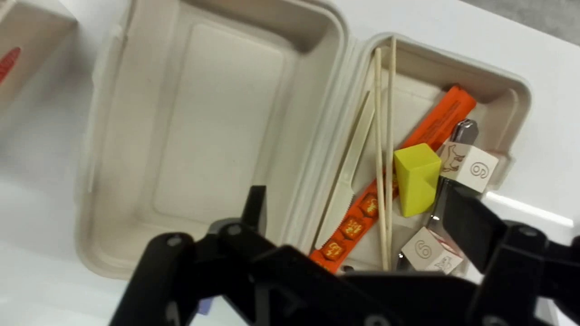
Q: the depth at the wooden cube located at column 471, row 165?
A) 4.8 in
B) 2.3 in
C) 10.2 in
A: C
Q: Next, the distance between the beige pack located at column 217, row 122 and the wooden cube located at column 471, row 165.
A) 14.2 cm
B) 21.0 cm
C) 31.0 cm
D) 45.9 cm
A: B
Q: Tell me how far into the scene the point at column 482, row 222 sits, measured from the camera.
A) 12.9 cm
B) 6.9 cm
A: A
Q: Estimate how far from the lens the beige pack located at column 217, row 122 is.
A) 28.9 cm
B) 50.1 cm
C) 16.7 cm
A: A
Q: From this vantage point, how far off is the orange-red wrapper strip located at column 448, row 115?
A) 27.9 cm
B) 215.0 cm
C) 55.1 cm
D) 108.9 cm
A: A
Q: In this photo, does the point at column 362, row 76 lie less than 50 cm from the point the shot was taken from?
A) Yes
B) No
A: A
